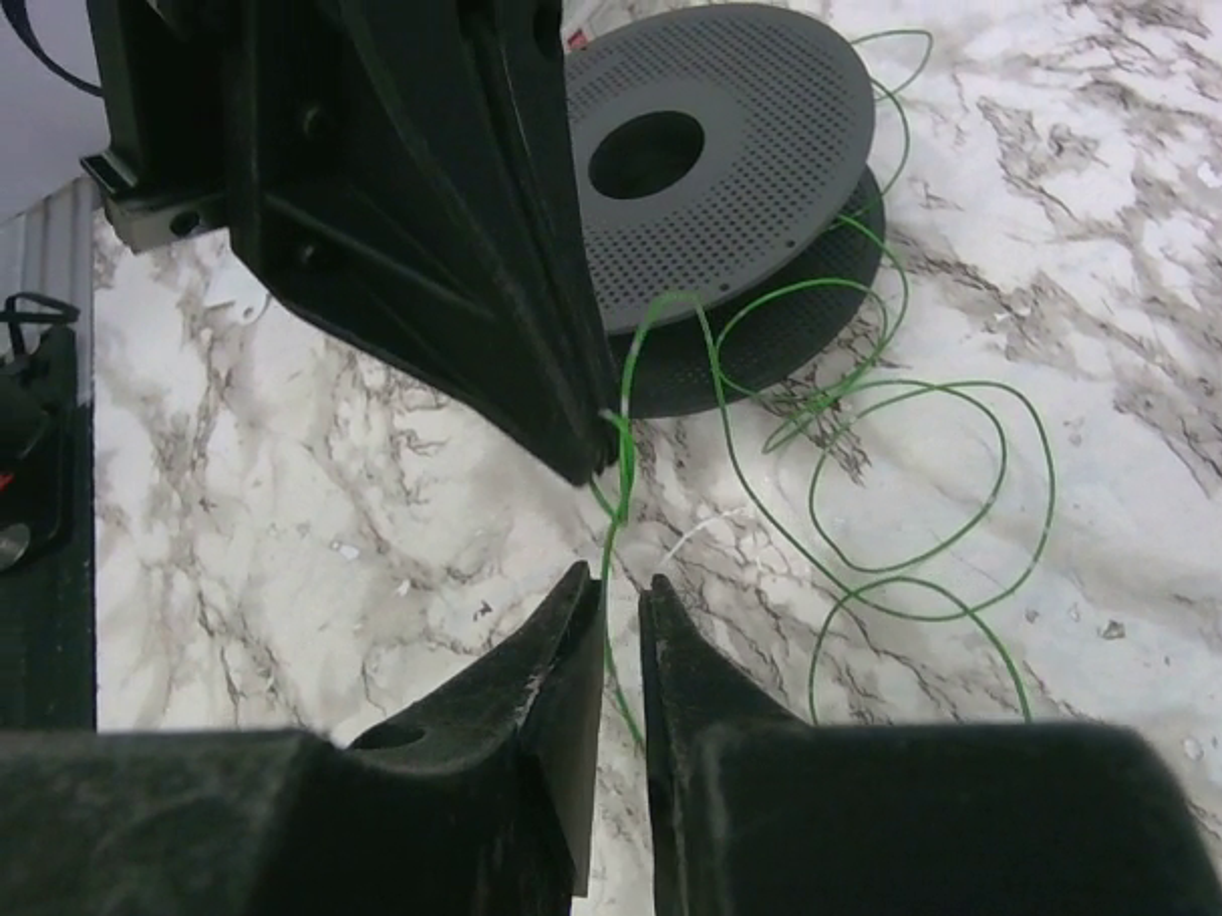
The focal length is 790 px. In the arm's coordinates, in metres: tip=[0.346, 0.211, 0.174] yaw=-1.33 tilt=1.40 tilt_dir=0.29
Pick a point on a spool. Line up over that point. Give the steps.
Spool: at (717, 119)
Spot straight below the gripper: (765, 758)
Offset right in the picture: about 0.013 m, ignoring height (the point only appears left of the landing spot because of the viewpoint)
Offset up in the picture: about 0.255 m
Picture right, in the arm's axes = (cos(yaw), sin(yaw)) = (cos(-1.33), sin(-1.33)) = (0.238, -0.971)
Picture up, in the arm's axes = (-sin(yaw), cos(yaw)) = (0.971, 0.238)
Move = offset right * picture right + offset up * picture up = 0.013 * (0.238, -0.971) + 0.255 * (0.971, 0.238) = (0.251, 0.048) m
Target = tip + move = (0.346, 0.211) + (0.251, 0.048) = (0.597, 0.259) m
Length of the move = sqrt(0.251^2 + 0.048^2) = 0.256 m
Lined up before the move (within 0.02 m)? 0.256 >= 0.02, so no
